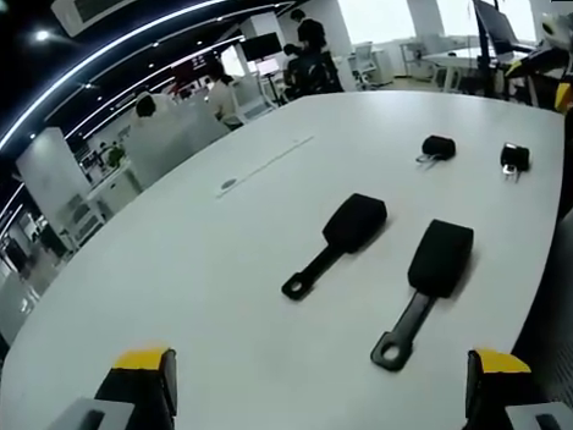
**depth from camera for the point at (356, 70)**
Measured from the camera, the point at (356, 70) is 140.1 in away.

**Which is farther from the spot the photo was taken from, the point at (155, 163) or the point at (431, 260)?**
For the point at (155, 163) versus the point at (431, 260), the deeper object is the point at (155, 163).

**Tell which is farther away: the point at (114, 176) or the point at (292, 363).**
Seen from the camera, of the point at (114, 176) and the point at (292, 363) the further one is the point at (114, 176).

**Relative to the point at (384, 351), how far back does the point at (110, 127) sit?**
How much farther the point at (110, 127) is than the point at (384, 351) from the camera: 170.8 in.

